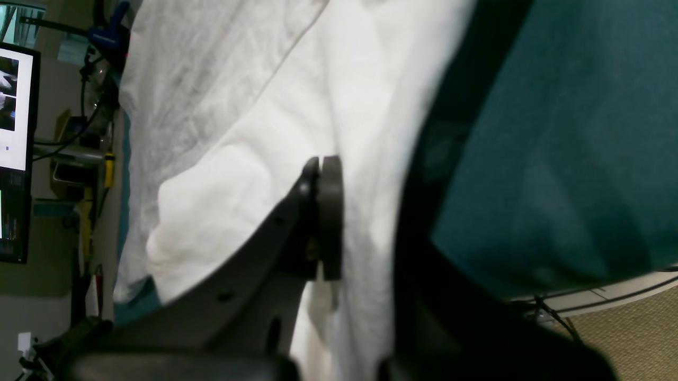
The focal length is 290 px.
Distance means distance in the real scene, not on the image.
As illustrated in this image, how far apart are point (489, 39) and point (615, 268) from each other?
0.074 metres

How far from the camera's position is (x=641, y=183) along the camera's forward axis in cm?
6.9

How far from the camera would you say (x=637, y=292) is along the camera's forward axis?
553mm

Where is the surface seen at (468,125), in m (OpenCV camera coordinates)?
(0.039, -0.020, 0.088)

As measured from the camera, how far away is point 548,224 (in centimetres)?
8.1

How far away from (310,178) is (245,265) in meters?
0.039

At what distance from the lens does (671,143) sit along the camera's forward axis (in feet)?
0.216

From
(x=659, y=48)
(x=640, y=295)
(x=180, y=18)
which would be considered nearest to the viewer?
(x=659, y=48)

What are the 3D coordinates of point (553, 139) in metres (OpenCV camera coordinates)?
(0.060, -0.015, 0.082)

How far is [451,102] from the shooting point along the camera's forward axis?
3.61 inches

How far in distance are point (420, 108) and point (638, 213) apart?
0.200 ft

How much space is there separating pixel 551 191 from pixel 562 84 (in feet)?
0.100

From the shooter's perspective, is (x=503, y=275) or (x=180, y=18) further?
(x=180, y=18)

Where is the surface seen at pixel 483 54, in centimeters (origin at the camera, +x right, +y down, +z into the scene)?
(4.4, -4.2, 8.8)

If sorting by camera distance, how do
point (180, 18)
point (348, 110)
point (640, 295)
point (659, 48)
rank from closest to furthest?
point (659, 48)
point (348, 110)
point (180, 18)
point (640, 295)

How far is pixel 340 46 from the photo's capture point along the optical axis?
0.393 feet

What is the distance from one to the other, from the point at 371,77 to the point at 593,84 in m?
0.067

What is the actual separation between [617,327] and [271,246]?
0.798 meters

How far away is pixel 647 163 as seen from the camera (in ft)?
0.224

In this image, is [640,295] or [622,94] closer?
[622,94]

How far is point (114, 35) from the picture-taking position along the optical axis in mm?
628

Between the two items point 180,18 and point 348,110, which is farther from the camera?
point 180,18

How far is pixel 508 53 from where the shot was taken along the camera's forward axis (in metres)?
0.090
